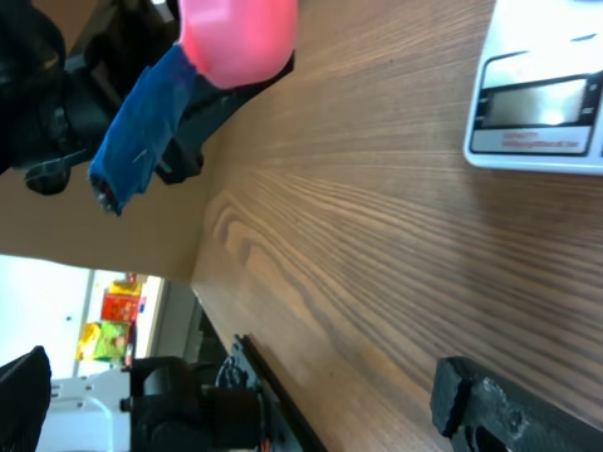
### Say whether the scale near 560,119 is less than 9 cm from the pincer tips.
no

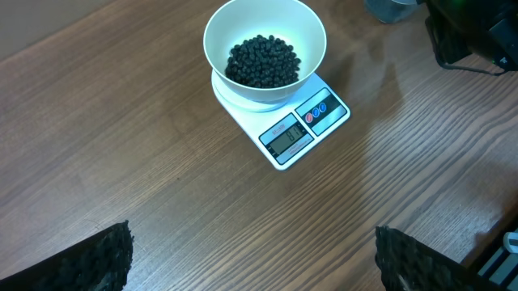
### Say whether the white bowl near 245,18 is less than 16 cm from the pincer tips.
no

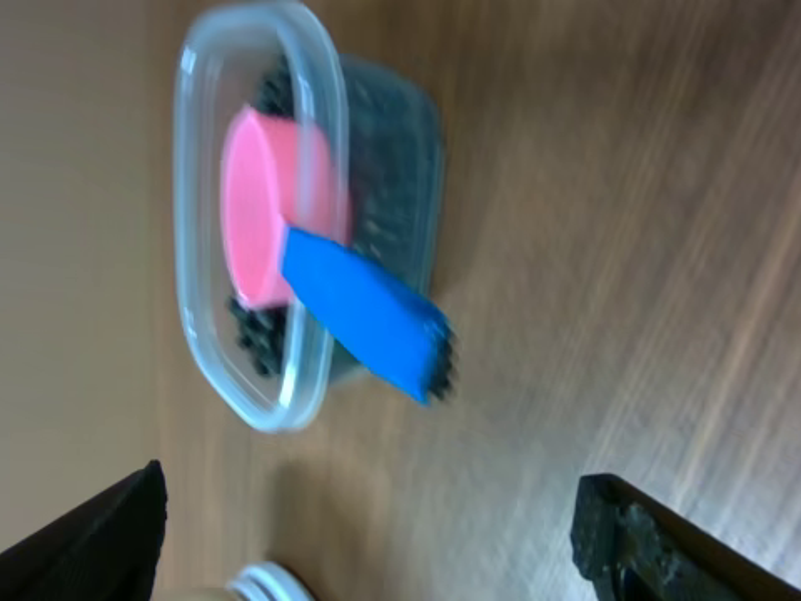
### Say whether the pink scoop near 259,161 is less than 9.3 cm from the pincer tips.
no

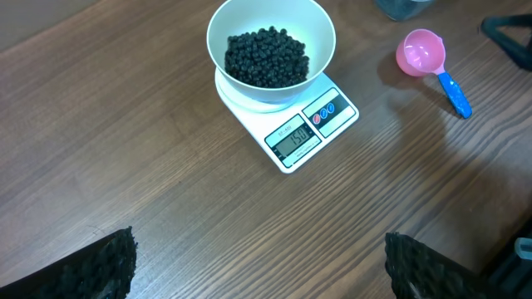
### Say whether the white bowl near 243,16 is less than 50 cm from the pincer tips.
yes

